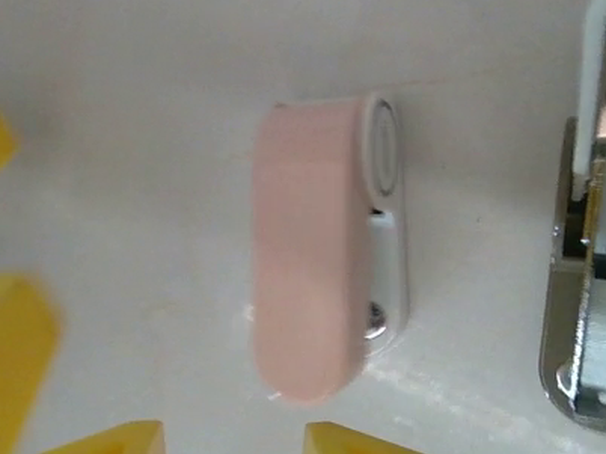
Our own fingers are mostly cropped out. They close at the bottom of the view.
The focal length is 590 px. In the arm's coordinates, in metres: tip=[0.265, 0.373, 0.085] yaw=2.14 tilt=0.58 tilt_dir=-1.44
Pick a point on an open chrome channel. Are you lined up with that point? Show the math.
Open chrome channel: pixel (560, 373)
Spot straight below the gripper: (309, 375)
Offset right in the image ≈ 0.044 m
Offset up in the image ≈ -0.001 m
Image right, in the arm's axes = (cos(yaw), sin(yaw)) = (cos(2.14), sin(2.14)) = (-0.539, 0.842)
Image up, in the arm's axes = (-sin(yaw), cos(yaw)) = (-0.842, -0.539)
Move = offset right × image right + offset up × image up = 0.044 × (-0.539, 0.842) + (-0.001) × (-0.842, -0.539) = (-0.023, 0.038) m
New position = tip + move = (0.265, 0.373) + (-0.023, 0.038) = (0.242, 0.411) m
Distance to move = √((-0.023)² + 0.038²) = 0.044 m
Lined up (within 0.02 m)? 0.044 ≥ 0.02, so no
